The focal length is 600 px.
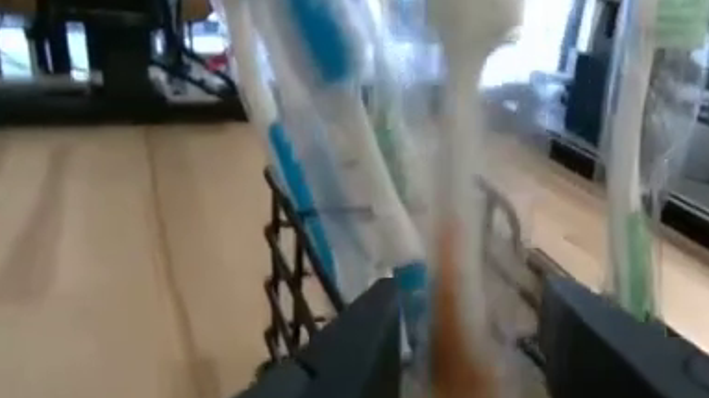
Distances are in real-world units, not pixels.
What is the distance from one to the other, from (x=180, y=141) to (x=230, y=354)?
29.7 cm

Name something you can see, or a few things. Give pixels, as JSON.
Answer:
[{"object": "white-headed wrapped toothbrush", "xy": [456, 156]}]

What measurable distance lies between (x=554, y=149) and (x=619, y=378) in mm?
534

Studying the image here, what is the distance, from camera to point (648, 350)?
0.070 m

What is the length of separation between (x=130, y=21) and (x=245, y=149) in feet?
0.479

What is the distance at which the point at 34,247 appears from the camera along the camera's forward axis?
1.194 feet

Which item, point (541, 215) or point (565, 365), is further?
point (541, 215)

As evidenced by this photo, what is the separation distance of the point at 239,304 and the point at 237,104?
1.030ft

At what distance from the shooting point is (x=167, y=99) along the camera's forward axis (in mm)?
573

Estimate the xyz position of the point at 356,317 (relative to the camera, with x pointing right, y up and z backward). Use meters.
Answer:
(0.000, -0.017, -0.088)

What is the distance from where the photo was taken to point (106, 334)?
29.2 centimetres

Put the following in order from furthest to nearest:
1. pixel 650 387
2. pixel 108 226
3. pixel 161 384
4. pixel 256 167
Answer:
pixel 256 167 → pixel 108 226 → pixel 161 384 → pixel 650 387

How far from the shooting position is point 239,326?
0.302 m

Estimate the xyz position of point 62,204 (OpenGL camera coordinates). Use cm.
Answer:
(-18.9, -0.4, -41.7)

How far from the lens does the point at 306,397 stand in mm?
66

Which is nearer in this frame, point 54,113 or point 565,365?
point 565,365

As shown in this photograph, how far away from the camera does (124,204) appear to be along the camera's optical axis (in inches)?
16.62

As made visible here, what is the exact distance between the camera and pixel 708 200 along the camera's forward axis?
269.4 centimetres
